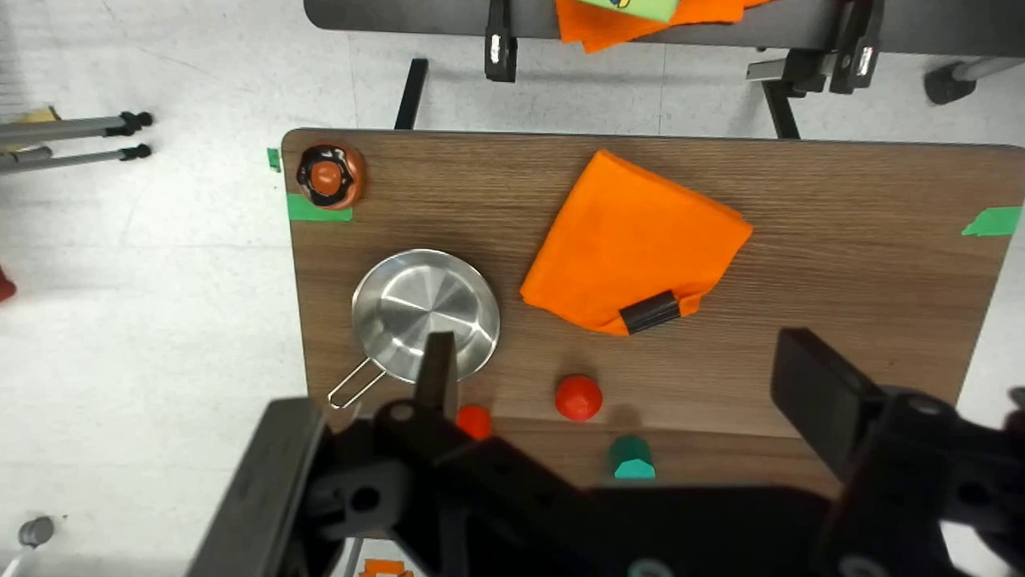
the towel depth (from camera) (centimeters): 53
the towel est. width (centimeters): 16
